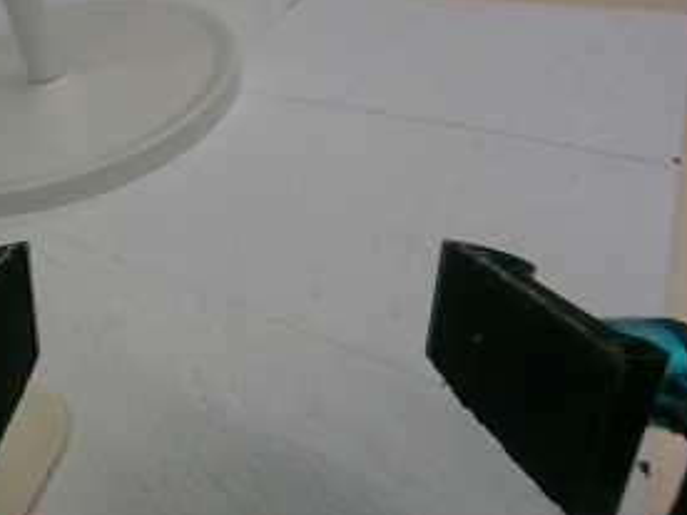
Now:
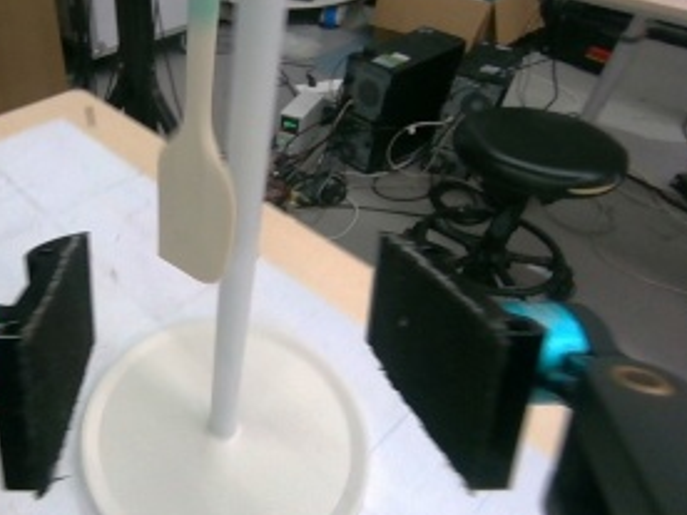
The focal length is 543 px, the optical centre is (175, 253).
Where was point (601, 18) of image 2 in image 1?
out of view
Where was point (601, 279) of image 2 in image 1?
hidden
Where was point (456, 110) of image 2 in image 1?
out of view
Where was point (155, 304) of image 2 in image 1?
out of view
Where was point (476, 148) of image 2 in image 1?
out of view
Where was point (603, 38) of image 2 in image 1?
out of view
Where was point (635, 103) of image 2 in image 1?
out of view
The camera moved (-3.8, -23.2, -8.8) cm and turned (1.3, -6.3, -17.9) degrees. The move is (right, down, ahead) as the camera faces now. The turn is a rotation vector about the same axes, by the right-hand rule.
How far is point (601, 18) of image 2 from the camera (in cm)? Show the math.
Same point in image 1: out of view, so can't triangulate
Estimated depth ≈ 224.5 cm
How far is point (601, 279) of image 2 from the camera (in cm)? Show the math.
Same point in image 1: hidden, so can't triangulate
Estimated depth ≈ 144.9 cm
